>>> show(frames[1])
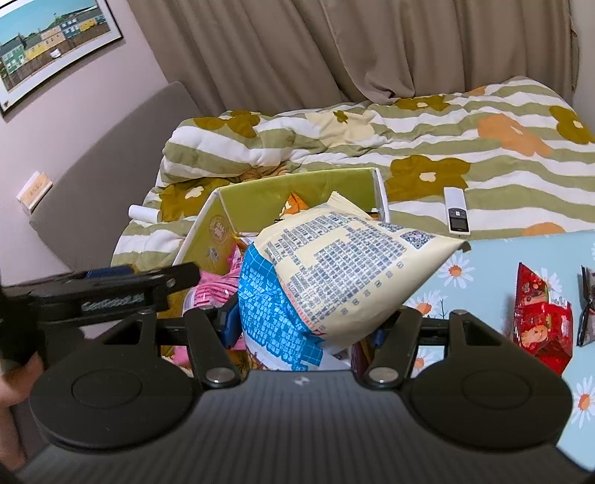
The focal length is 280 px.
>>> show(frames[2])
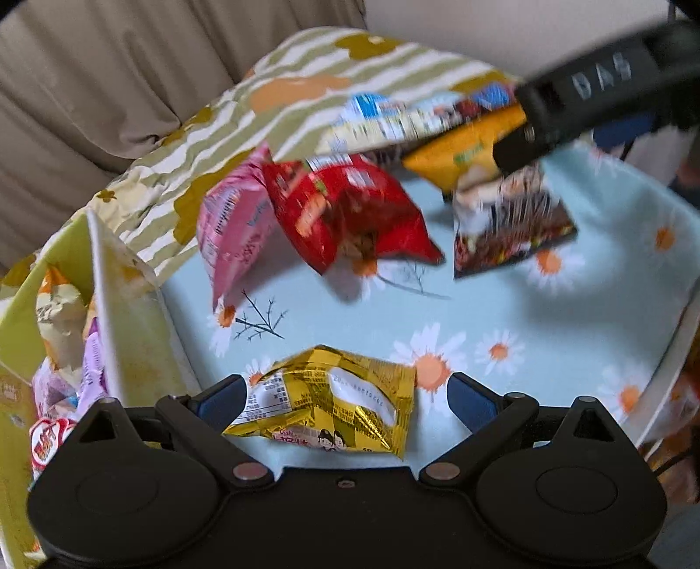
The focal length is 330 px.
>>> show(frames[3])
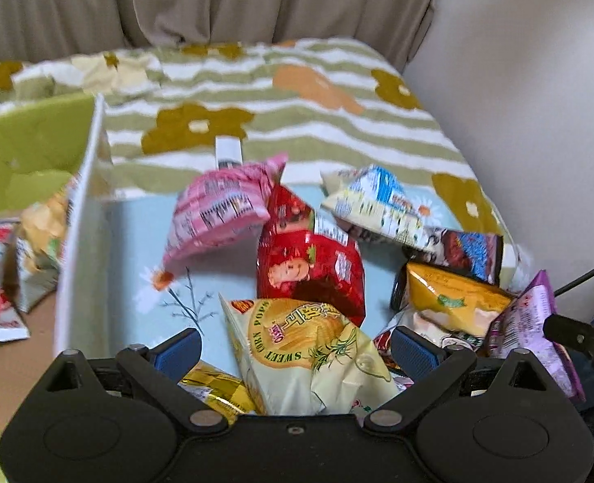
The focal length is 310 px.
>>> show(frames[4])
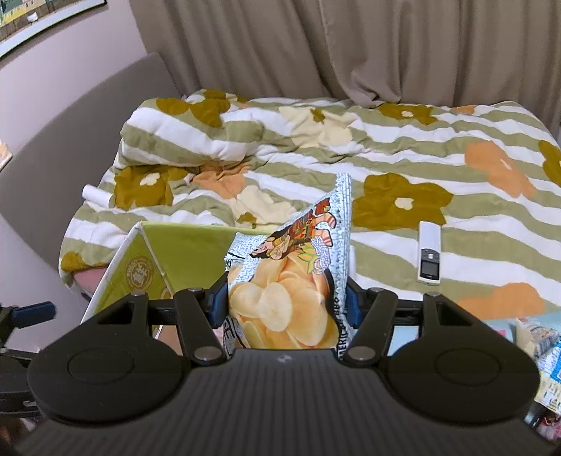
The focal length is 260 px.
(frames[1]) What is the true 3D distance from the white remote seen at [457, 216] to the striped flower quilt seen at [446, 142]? 33.2 centimeters
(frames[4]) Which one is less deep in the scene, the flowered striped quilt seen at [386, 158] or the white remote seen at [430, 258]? the white remote
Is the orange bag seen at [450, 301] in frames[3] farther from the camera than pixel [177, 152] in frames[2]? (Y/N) N
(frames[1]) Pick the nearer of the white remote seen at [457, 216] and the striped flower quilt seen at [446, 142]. the white remote
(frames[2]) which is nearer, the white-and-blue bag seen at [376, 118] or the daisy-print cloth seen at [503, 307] the daisy-print cloth
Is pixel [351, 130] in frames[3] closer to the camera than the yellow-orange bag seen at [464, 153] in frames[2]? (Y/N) N
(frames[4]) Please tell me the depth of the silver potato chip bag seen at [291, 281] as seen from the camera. 11.0 centimeters
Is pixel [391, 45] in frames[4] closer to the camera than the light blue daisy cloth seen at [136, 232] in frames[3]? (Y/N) N
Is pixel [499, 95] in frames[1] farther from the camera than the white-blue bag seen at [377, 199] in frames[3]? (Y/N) Y
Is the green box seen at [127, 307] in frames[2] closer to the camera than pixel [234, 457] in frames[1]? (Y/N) N
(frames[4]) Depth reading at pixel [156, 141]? 66.5 centimeters
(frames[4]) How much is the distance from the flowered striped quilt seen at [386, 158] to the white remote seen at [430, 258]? 37.5 centimeters
